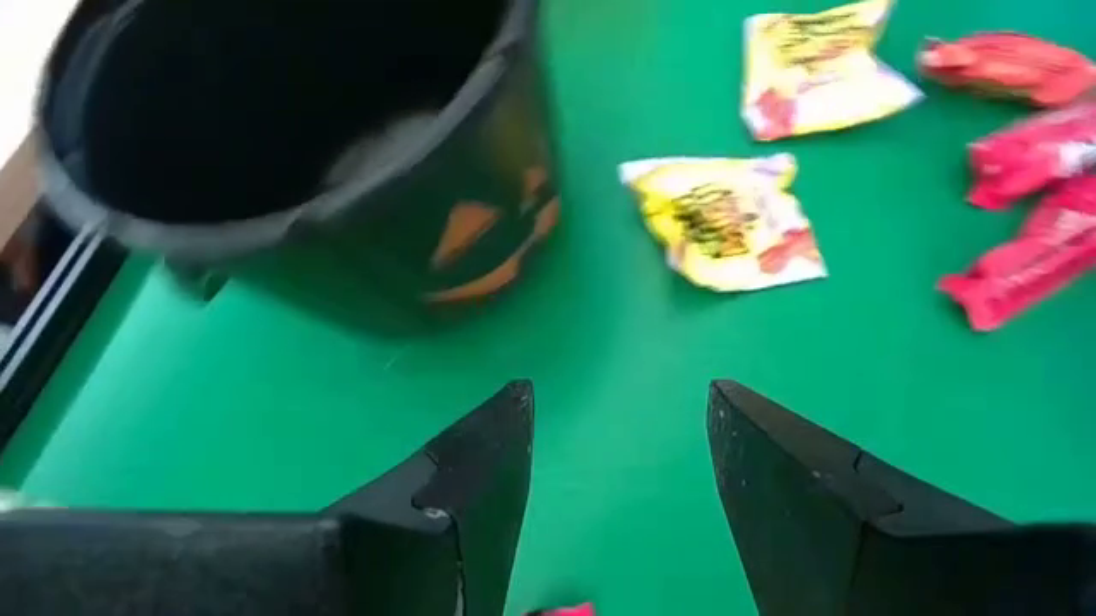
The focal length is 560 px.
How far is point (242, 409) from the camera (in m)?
0.275
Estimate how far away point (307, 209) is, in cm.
13.9
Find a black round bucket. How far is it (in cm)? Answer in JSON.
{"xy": [264, 125], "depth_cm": 26.8}
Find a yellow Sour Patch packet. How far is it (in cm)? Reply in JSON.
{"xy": [721, 211], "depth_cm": 24.9}
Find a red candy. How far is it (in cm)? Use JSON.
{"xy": [1018, 274], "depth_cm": 22.0}
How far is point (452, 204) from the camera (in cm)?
16.7
